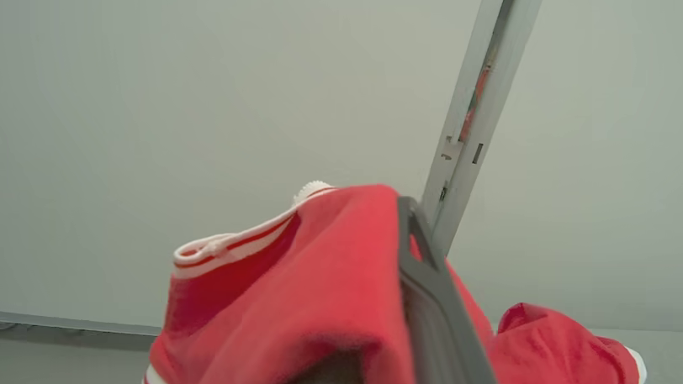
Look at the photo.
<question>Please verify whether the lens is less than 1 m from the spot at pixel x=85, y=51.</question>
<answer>Yes</answer>
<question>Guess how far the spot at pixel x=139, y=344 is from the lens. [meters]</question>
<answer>I'd estimate 0.778 m.</answer>
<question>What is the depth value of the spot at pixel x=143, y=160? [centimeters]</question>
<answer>Roughly 60.4 cm from the viewpoint.</answer>
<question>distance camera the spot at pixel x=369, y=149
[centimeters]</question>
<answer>Roughly 62.5 cm from the viewpoint.</answer>
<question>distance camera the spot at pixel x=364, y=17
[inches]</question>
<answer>Approximately 21.4 in.</answer>
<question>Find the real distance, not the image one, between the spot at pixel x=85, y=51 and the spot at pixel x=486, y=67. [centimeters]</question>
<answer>That's roughly 54.8 cm.</answer>
